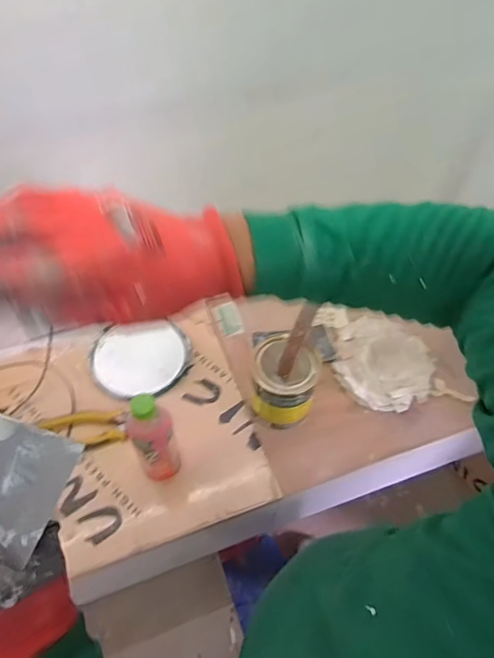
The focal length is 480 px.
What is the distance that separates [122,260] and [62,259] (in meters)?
0.032

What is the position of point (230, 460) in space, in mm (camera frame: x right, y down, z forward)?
(-26, 212, 779)

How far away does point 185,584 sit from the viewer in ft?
2.888

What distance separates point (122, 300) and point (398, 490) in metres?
1.555

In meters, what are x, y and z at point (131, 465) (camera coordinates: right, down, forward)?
(-0.183, 0.216, 0.764)

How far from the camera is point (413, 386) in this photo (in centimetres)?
85.5

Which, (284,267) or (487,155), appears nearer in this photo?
(284,267)

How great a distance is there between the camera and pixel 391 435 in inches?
32.56

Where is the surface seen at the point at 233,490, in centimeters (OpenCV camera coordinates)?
(-2.2, 25.2, 75.3)

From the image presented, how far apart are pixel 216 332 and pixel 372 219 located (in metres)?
0.598

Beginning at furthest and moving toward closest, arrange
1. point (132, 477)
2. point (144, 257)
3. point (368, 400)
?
point (368, 400)
point (132, 477)
point (144, 257)

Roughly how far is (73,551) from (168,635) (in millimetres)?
286

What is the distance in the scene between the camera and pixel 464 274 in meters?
0.342

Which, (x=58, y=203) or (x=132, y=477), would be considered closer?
(x=58, y=203)

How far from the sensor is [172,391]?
842 millimetres

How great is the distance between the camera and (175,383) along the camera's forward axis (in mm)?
841

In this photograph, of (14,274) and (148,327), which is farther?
(148,327)

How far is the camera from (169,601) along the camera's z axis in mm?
863

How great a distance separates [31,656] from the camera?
1.107 ft

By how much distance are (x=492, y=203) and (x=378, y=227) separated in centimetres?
64.0

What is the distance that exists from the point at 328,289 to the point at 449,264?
0.284ft

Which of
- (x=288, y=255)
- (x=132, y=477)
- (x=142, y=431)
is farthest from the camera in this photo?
(x=132, y=477)

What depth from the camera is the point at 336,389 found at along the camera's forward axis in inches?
33.96
